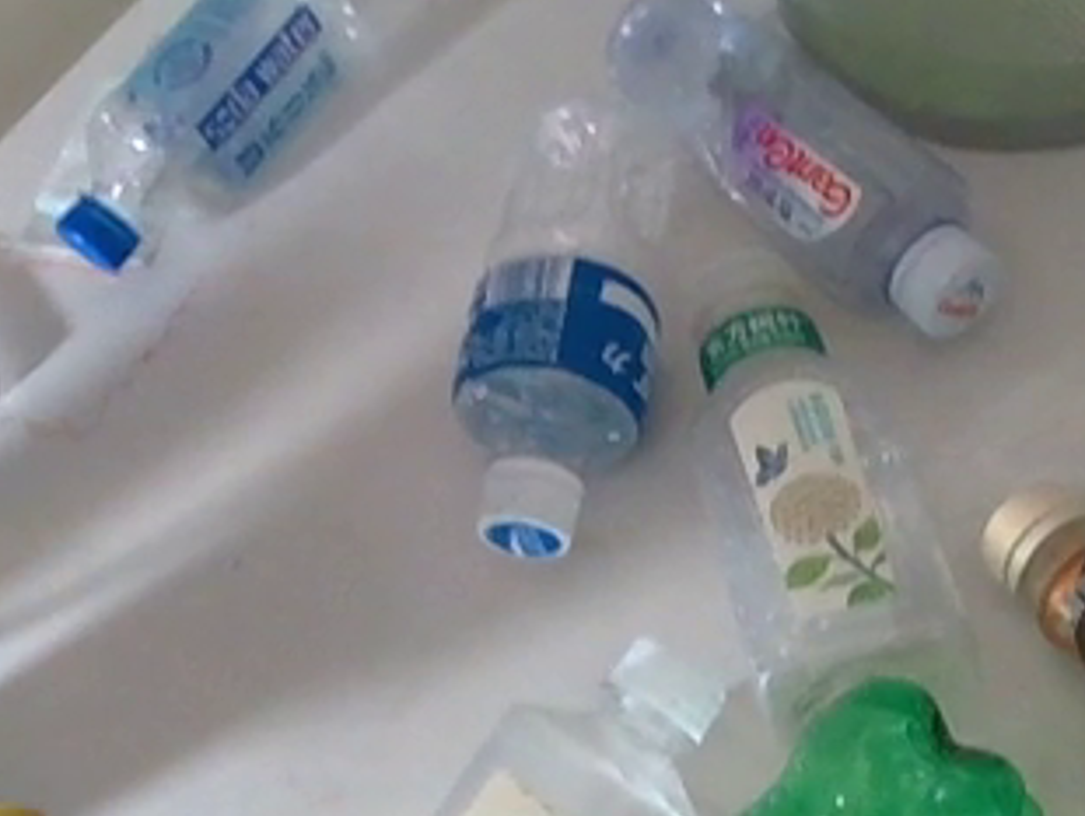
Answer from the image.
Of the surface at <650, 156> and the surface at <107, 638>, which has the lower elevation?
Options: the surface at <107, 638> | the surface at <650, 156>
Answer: the surface at <107, 638>
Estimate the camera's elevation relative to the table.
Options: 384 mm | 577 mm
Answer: 384 mm
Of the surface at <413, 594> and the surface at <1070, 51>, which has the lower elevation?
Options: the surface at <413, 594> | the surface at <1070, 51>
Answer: the surface at <413, 594>
